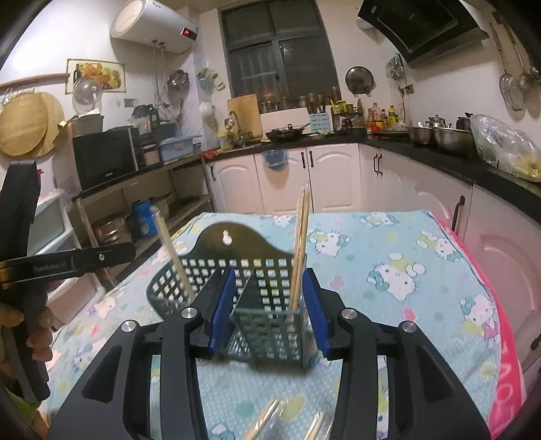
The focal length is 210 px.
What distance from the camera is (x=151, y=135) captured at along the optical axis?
106.0 cm

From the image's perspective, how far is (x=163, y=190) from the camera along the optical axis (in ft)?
5.346

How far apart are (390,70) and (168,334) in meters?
2.237

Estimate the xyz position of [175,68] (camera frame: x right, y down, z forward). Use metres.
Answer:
(-0.933, -1.543, 1.500)

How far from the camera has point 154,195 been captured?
4.995ft

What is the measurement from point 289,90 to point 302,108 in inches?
10.74

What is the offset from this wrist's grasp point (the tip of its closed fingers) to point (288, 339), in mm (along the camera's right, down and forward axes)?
(18, 76, 48)

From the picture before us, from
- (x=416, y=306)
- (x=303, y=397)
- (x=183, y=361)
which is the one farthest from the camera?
(x=416, y=306)

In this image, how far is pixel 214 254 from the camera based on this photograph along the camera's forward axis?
0.794 feet

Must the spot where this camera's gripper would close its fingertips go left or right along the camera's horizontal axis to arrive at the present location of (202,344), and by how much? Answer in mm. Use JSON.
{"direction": "left", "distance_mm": 25}

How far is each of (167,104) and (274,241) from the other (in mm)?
1864

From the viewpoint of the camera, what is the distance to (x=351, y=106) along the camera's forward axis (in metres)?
1.644

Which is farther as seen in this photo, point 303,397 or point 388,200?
point 388,200

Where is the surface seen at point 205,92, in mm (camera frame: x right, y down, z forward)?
(-654, -1336, 1763)

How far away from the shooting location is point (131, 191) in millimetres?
1265

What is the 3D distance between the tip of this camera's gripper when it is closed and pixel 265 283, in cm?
11.8

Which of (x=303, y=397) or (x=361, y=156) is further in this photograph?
(x=361, y=156)

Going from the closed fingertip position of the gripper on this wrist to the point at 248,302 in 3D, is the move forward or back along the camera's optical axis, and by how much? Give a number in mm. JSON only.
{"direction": "forward", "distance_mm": 76}

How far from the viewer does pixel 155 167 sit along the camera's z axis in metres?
1.096

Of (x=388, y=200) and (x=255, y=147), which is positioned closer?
(x=388, y=200)

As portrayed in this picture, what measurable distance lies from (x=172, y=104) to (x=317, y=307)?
2.165 meters

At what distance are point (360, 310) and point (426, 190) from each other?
54.1 centimetres

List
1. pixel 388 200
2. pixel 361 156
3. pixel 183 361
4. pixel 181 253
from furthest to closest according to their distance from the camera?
pixel 361 156 → pixel 388 200 → pixel 181 253 → pixel 183 361

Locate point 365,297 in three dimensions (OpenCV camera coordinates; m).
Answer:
(0.147, 0.114, 0.278)

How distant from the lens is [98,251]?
14.1 centimetres

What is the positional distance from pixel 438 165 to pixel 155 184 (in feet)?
5.951

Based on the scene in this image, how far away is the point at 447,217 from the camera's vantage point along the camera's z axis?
1.395ft
